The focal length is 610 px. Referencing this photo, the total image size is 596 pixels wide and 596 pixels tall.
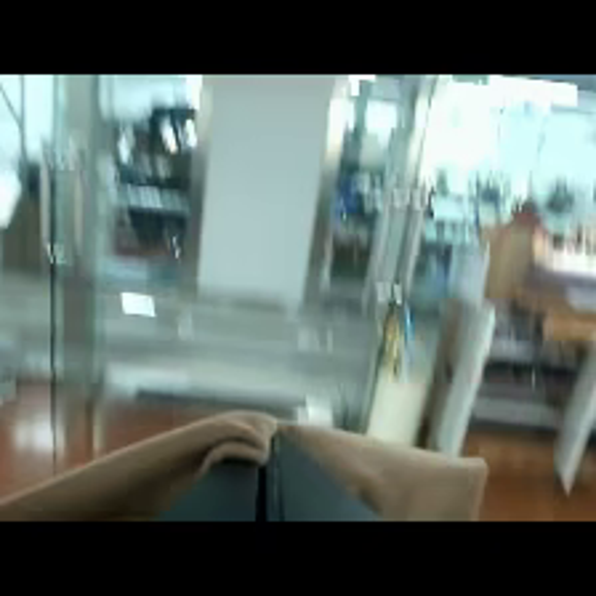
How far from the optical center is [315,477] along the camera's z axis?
156 millimetres

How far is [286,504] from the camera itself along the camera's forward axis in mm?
144

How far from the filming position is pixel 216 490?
0.146 metres

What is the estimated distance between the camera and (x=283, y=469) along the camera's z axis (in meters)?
0.162

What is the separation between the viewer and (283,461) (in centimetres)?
16.8
